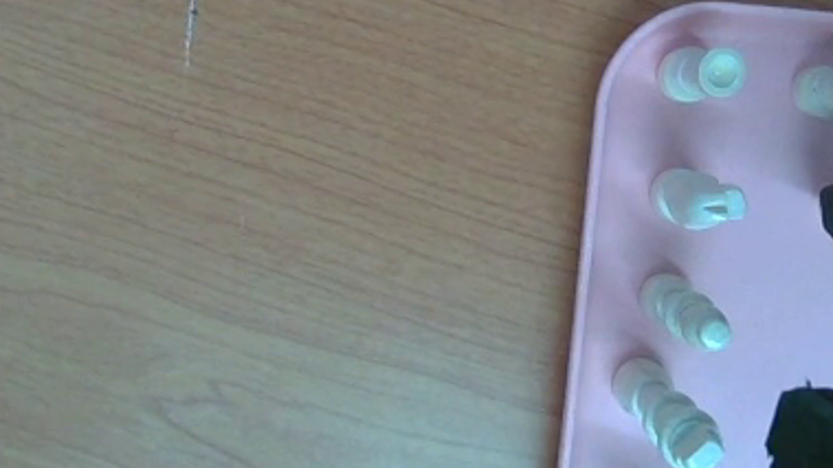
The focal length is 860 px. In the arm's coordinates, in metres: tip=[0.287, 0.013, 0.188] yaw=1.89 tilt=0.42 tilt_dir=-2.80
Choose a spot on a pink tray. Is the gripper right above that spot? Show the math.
Pink tray: pixel (809, 319)
Spot straight below the gripper: (378, 233)
Offset right in the image ≈ 0.135 m
Offset up in the image ≈ -0.028 m
Image right, in the arm's axes = (cos(yaw), sin(yaw)) = (cos(1.89), sin(1.89)) = (-0.314, 0.949)
Image up, in the arm's axes = (-sin(yaw), cos(yaw)) = (-0.949, -0.314)
Move = offset right · image right + offset up · image up = 0.135 · (-0.314, 0.949) + (-0.028) · (-0.949, -0.314) = (-0.016, 0.137) m
Goal = tip + move = (0.287, 0.013) + (-0.016, 0.137) = (0.271, 0.150) m
Length of the move = √((-0.016)² + 0.137²) = 0.138 m
Lined up (within 0.02 m)? 0.138 ≥ 0.02, so no
